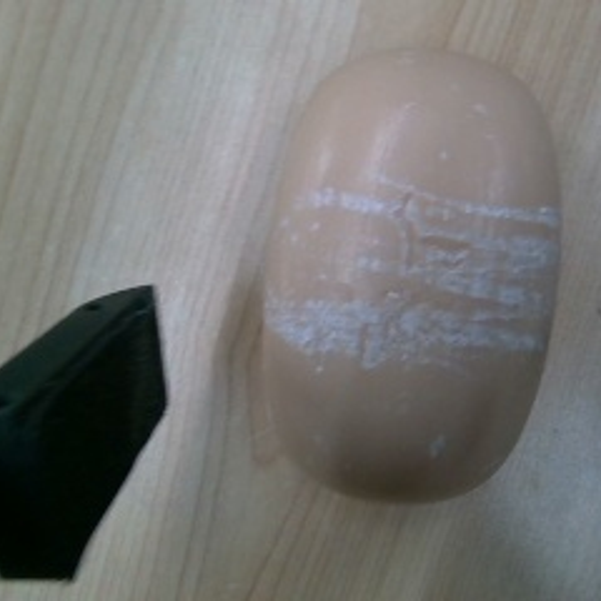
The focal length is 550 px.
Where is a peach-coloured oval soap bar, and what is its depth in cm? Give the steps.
Pixel: (411, 259)
Edges: (380, 496), (443, 54)
Size in the image = √((443 − 380)² + (496 − 54)²) = 446 px
True size ≈ 8.7 cm
Distance = focal length × true size ÷ size in the image = 550 × 8.7 ÷ 446 = 10.7 cm
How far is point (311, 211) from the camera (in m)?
0.10
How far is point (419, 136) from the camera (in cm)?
9.8
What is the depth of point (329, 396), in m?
0.10
